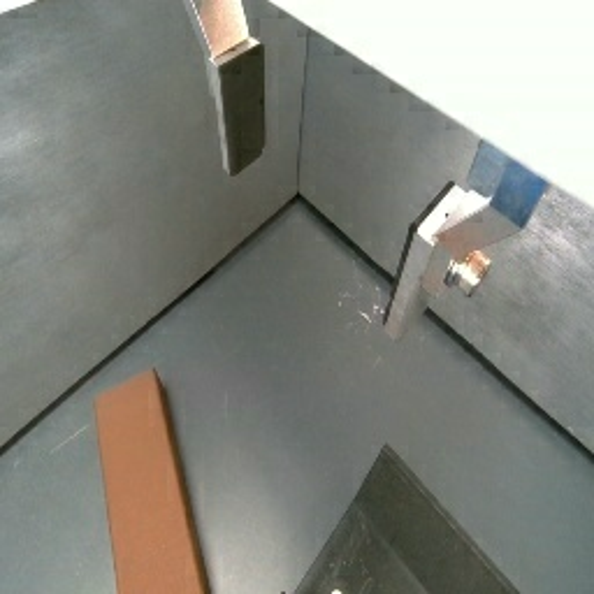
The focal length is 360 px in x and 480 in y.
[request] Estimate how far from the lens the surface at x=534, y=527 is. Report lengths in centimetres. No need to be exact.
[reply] It's roughly 26 centimetres from the lens.
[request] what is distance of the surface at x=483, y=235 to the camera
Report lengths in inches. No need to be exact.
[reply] About 4 inches.
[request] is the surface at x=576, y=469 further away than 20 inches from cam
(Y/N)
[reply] N.
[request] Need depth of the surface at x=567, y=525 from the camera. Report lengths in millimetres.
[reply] I'd estimate 260 millimetres.
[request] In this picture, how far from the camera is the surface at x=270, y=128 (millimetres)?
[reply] 387 millimetres from the camera.
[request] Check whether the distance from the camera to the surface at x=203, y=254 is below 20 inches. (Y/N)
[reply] Y.
